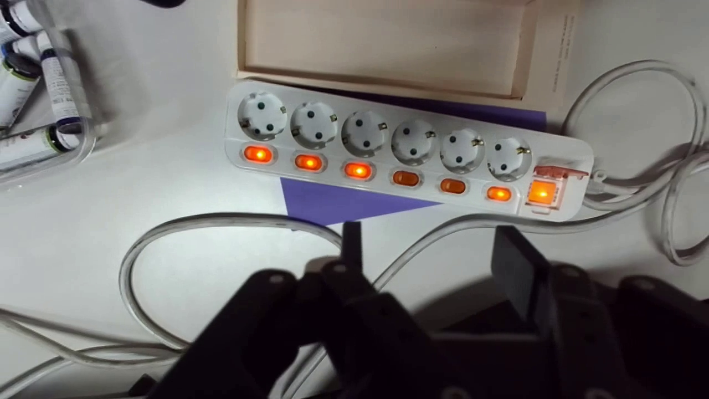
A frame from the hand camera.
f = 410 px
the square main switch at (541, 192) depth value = 357 mm
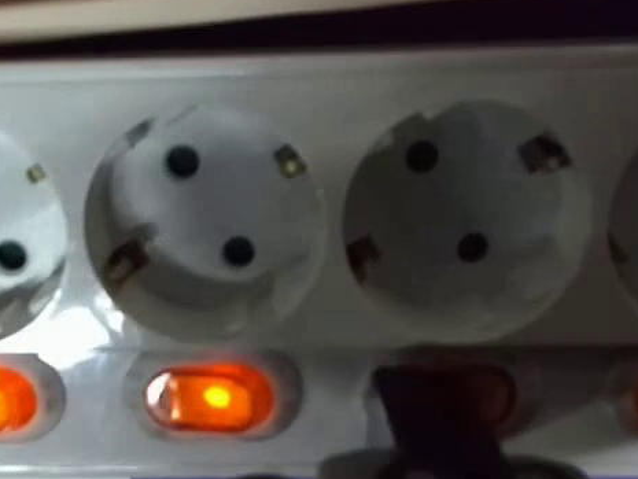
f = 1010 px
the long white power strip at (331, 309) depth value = 170 mm
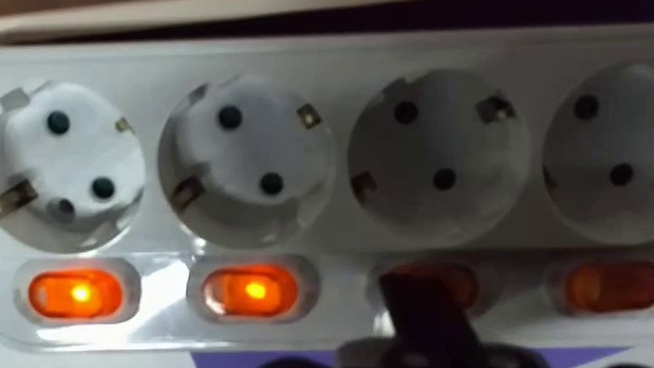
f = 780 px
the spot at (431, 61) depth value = 170 mm
